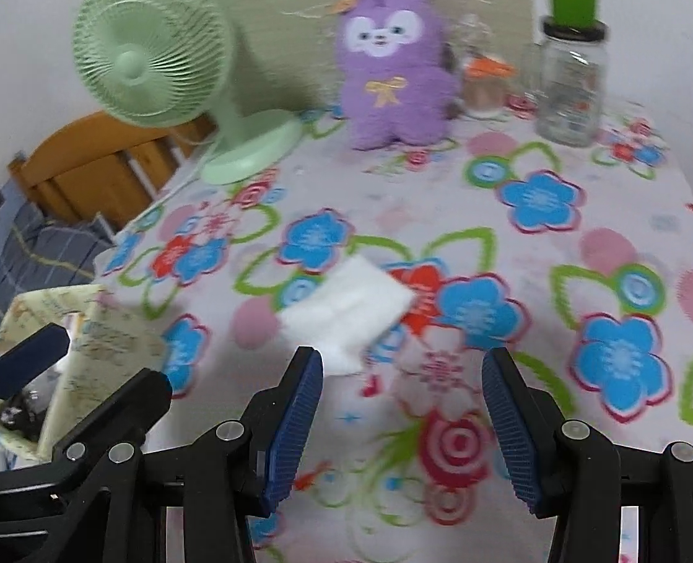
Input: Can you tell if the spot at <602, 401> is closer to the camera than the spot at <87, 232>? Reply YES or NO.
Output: YES
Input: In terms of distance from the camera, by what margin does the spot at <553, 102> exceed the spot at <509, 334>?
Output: 7.8 cm
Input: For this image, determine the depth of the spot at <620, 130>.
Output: 34.5 cm
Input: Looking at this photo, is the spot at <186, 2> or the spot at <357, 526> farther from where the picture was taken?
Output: the spot at <186, 2>
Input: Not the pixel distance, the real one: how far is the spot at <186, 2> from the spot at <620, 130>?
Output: 50.7 cm
